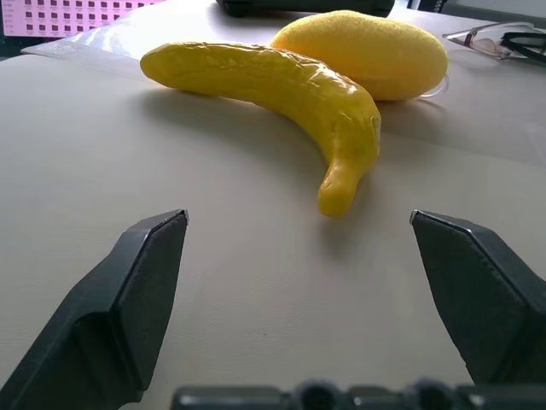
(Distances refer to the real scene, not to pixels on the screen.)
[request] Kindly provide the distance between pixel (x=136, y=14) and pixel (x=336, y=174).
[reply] approx. 42.5 centimetres
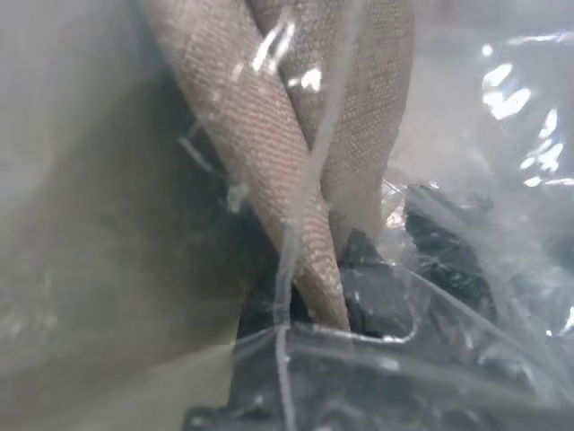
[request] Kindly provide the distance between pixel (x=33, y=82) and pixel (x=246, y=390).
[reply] approx. 9.9 centimetres
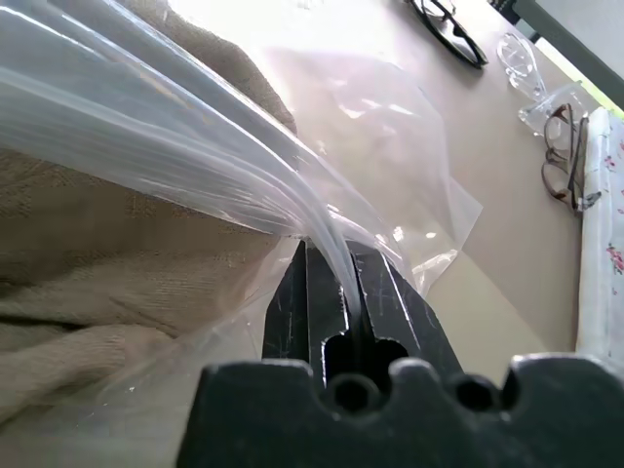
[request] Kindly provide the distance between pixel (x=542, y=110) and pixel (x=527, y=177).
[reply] approx. 11.6 centimetres
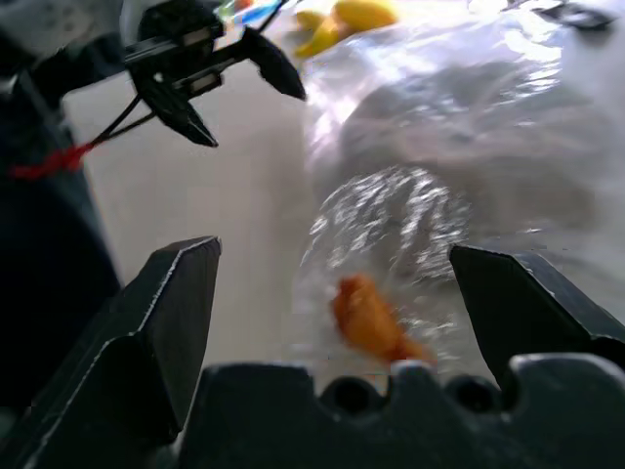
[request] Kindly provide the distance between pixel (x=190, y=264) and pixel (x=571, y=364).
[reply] approx. 6.7 centimetres
